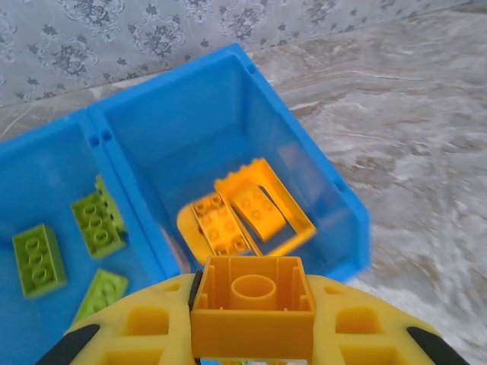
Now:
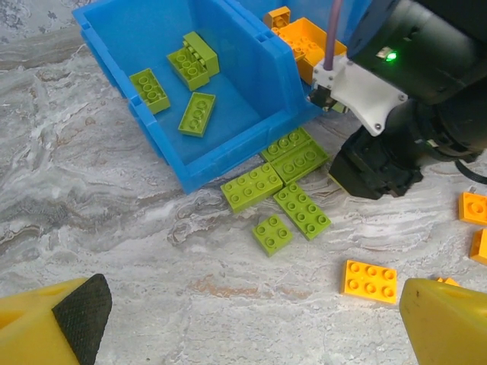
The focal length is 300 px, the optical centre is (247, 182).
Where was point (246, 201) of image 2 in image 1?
out of view
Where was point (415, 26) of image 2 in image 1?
moved
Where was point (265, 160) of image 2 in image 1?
out of view
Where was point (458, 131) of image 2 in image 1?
moved
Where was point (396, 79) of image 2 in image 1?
moved
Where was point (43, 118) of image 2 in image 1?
out of view
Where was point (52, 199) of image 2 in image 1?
out of view
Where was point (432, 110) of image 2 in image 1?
moved
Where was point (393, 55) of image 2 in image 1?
moved
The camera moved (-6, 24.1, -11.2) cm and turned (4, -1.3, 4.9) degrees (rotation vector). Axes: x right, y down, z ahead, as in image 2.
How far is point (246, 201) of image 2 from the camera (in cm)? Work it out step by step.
In image 1: out of view, so can't triangulate
Depth by eye ≈ 32.9 cm
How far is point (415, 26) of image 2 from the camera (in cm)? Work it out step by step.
In image 1: it moved, so can't triangulate
Depth by eye ≈ 15.2 cm
